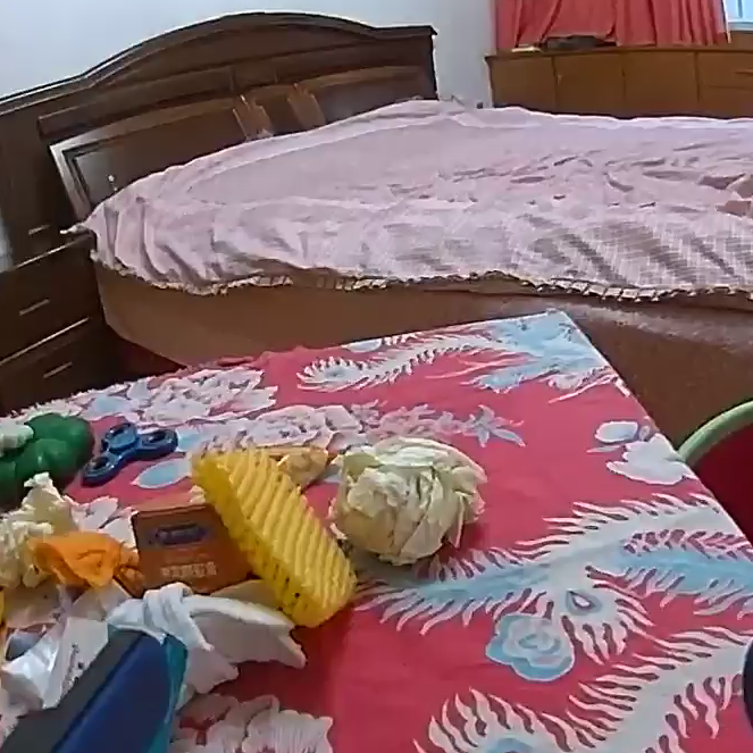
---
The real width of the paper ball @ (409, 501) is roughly 68 millimeters.
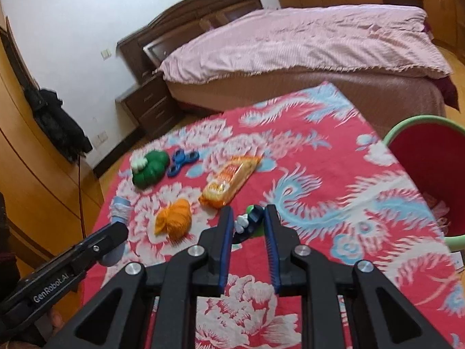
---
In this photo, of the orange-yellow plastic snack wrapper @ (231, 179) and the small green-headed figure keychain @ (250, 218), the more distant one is the orange-yellow plastic snack wrapper.
